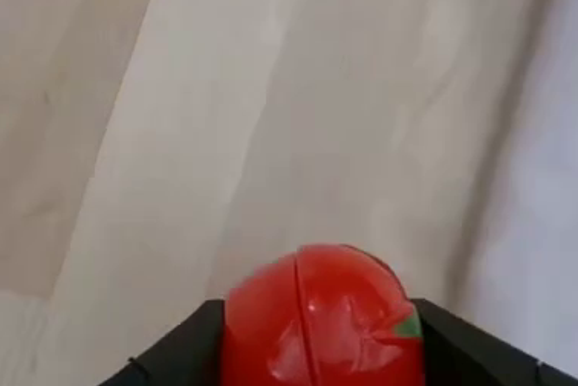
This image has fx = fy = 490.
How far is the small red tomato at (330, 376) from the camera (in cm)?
8.8
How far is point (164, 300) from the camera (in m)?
0.162
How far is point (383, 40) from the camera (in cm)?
17.8
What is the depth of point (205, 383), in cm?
7.8
